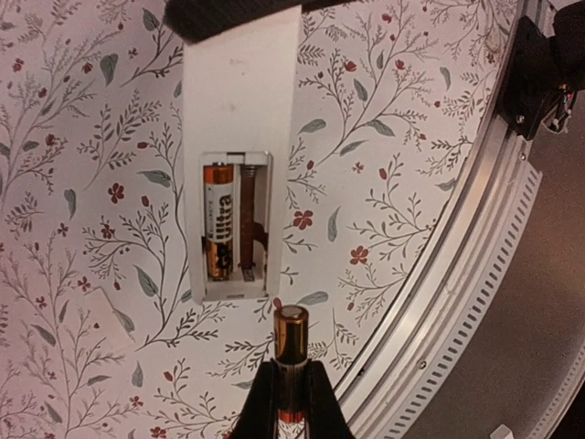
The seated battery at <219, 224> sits 0.11 metres from the camera.
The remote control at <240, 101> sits 0.09 metres from the camera.
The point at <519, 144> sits 0.31 metres from the camera.
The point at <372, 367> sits 0.29 metres from the camera.
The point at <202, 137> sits 0.09 metres from the camera.
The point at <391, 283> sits 0.29 metres from the camera.
